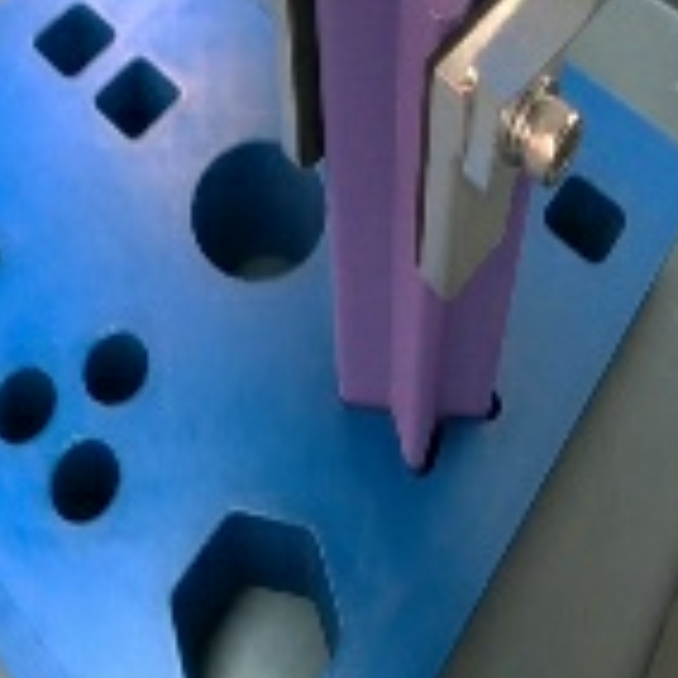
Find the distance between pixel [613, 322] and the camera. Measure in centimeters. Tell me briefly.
Pixel [613, 322] sits 22.5 cm from the camera.
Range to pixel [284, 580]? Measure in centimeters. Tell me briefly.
The camera is separated from pixel [284, 580] by 23.2 cm.
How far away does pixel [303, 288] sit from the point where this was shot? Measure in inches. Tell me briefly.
The range from the camera to pixel [303, 288] is 8.9 in.
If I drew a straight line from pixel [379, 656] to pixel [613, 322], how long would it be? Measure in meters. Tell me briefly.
As the crow flies, pixel [379, 656] to pixel [613, 322] is 0.105 m.
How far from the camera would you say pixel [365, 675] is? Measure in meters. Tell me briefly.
The distance between the lens and pixel [365, 675] is 0.184 m.
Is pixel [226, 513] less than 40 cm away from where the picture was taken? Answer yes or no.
yes
